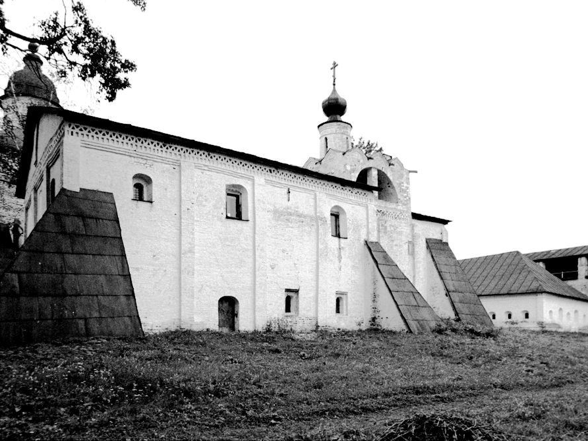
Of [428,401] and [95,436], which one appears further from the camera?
[428,401]

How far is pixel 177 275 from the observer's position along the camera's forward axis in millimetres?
13682

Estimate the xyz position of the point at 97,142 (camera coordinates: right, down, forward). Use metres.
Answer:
(-4.73, -1.89, 13.01)

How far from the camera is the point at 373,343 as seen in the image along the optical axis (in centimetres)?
1425

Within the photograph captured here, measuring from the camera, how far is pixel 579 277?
1333 inches

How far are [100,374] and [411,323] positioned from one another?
446 inches

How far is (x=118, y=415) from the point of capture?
664 cm

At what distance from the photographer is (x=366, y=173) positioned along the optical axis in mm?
21099

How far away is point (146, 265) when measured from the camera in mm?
13185

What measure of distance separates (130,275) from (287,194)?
6.65 meters

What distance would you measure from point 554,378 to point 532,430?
15.5 feet

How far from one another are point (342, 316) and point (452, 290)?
18.1 feet

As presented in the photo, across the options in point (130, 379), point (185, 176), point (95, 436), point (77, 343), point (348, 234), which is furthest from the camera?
point (348, 234)

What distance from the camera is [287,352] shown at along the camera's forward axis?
39.3 ft

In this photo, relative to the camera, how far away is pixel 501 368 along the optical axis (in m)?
11.9

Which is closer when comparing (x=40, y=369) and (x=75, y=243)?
(x=40, y=369)

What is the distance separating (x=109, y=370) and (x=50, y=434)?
212 centimetres

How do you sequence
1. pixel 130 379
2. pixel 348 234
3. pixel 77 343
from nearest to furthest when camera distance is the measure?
pixel 130 379
pixel 77 343
pixel 348 234

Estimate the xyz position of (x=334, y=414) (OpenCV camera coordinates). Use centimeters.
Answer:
(57, 272, 757)

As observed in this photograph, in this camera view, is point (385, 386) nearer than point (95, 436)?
No

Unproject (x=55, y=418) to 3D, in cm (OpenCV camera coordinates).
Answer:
(-283, 235, 640)

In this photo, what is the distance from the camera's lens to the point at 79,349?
922 cm

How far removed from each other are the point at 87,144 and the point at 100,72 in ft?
9.53
